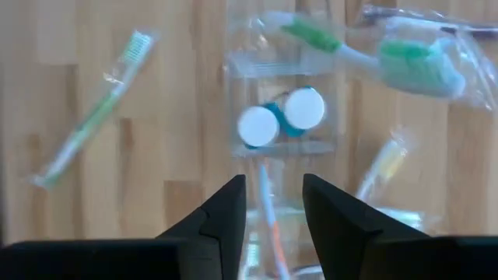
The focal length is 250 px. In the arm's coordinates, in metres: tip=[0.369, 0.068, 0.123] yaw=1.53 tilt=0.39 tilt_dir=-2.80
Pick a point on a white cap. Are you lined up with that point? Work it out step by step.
White cap: pixel (258, 127)
Going straight down, the gripper lands at: (286, 160)
Gap right in the image: about -0.012 m
Gap up in the image: about 0.026 m
Image right, in the arm's axes = (cos(yaw), sin(yaw)) = (cos(1.53), sin(1.53)) = (0.041, 0.999)
Image up, in the arm's axes = (-sin(yaw), cos(yaw)) = (-0.999, 0.041)
Move = gap right * image right + gap up * image up = -0.012 * (0.041, 0.999) + 0.026 * (-0.999, 0.041) = (-0.026, -0.011) m
Target = tip + move = (0.369, 0.068) + (-0.026, -0.011) = (0.343, 0.057) m
Length of the move = sqrt((-0.026)^2 + (-0.011)^2) = 0.028 m
Lined up (within 0.02 m)? 0.028 >= 0.02, so no
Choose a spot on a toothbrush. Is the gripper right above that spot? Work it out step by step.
Toothbrush: pixel (141, 43)
Going straight down, the gripper lands at: (286, 160)
Gap right in the image: about -0.135 m
Gap up in the image: about 0.109 m
Image right, in the arm's axes = (cos(yaw), sin(yaw)) = (cos(1.53), sin(1.53)) = (0.041, 0.999)
Image up, in the arm's axes = (-sin(yaw), cos(yaw)) = (-0.999, 0.041)
Move = gap right * image right + gap up * image up = -0.135 * (0.041, 0.999) + 0.109 * (-0.999, 0.041) = (-0.114, -0.130) m
Target = tip + move = (0.369, 0.068) + (-0.114, -0.130) = (0.255, -0.062) m
Length of the move = sqrt((-0.114)^2 + (-0.130)^2) = 0.173 m
Lined up (within 0.02 m)? 0.173 >= 0.02, so no
